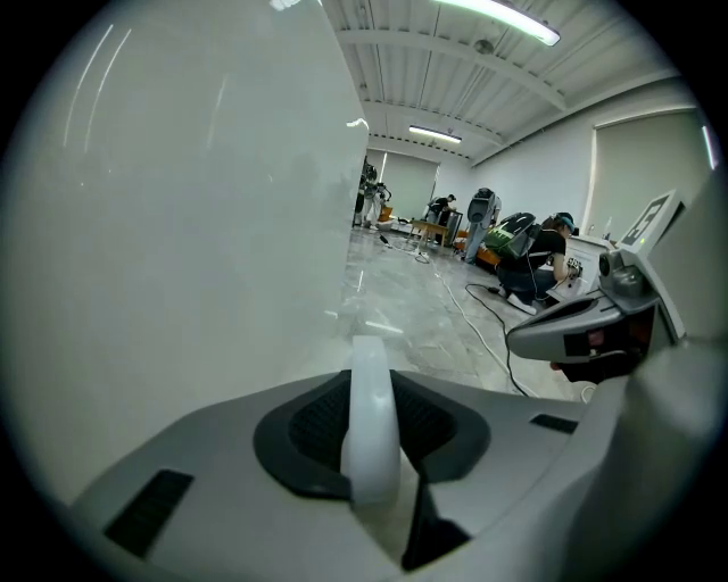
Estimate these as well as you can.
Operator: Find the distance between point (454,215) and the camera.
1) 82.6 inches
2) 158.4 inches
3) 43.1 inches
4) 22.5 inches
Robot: 2)
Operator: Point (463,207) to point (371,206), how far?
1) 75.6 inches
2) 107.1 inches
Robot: 2)
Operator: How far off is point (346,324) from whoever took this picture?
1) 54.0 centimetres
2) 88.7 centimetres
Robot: 1)
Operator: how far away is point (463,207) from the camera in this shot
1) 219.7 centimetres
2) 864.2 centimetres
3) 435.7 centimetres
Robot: 3)
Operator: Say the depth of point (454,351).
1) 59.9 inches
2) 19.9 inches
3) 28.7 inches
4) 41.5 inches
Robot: 2)
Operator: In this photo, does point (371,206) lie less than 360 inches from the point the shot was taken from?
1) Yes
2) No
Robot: 1)
